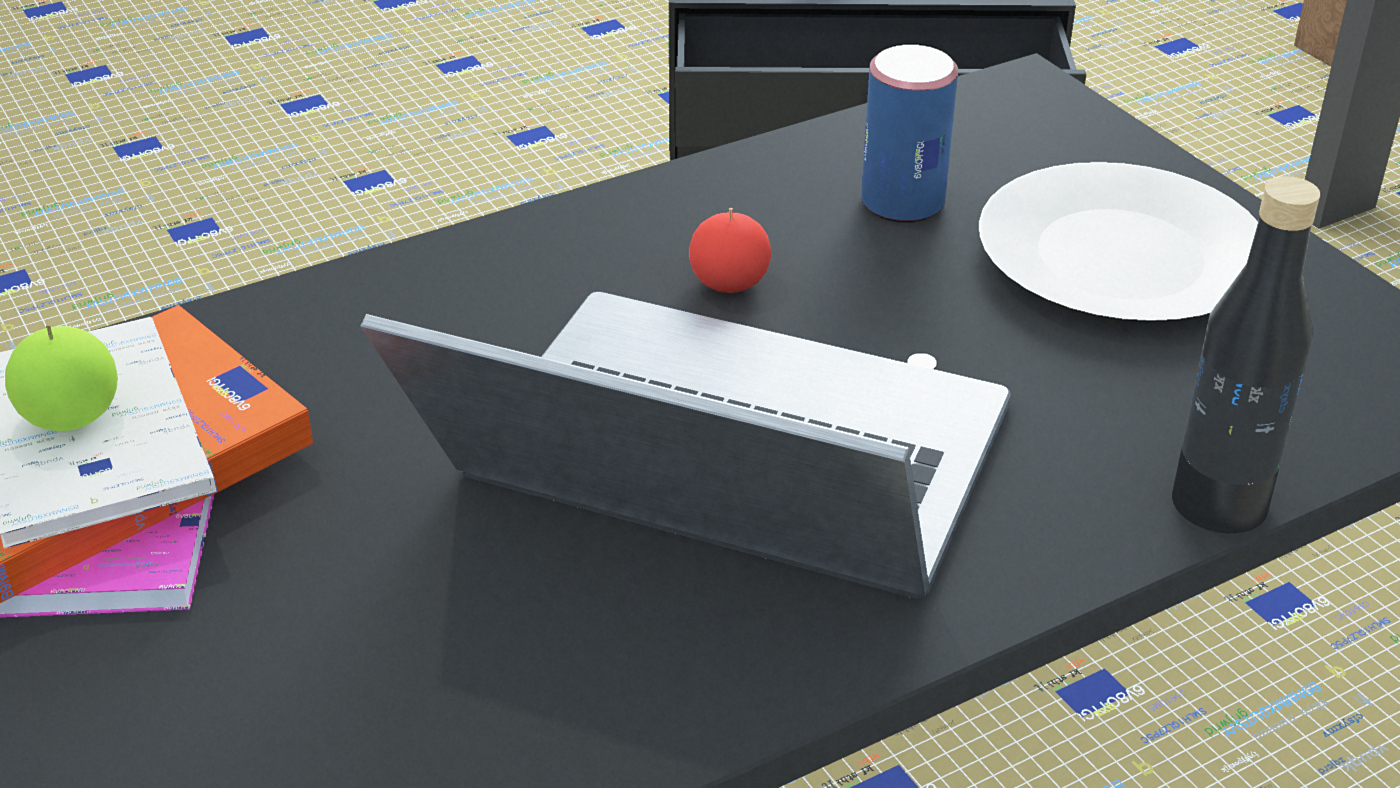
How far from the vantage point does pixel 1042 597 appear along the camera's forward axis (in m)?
1.116

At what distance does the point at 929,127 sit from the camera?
1389mm

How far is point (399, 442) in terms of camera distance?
1228 mm

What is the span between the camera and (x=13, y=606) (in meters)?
1.096

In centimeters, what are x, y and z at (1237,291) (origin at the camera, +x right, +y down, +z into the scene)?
(31.2, -5.9, 108.1)

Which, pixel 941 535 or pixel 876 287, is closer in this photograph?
pixel 941 535

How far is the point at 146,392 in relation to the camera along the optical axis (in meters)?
1.175

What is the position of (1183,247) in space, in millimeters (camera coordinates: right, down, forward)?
(366, -111, 1410)

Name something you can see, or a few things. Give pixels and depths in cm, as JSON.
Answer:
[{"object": "laptop", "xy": [710, 444], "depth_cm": 100.7}, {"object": "coin", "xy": [922, 361], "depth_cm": 129.8}]

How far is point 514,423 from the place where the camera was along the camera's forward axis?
108.2 cm

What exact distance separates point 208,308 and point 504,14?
2540 millimetres

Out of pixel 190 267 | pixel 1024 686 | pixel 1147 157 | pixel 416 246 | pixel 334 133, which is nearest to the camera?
pixel 416 246

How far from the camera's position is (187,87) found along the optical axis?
3.538 meters

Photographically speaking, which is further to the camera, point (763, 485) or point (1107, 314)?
point (1107, 314)

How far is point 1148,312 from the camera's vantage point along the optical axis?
132.3cm

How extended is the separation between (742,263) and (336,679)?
442 mm

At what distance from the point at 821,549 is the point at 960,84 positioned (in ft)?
2.148

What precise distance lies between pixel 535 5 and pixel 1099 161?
2471 millimetres
